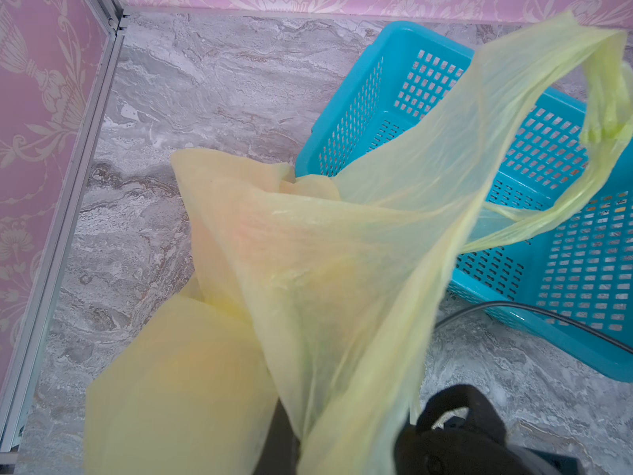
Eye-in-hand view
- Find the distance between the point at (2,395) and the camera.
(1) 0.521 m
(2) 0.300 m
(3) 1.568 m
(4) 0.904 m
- 2
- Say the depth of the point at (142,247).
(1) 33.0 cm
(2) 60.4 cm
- 1
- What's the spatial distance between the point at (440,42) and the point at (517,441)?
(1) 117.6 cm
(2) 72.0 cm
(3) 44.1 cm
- 3
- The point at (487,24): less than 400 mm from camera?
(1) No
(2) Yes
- 1
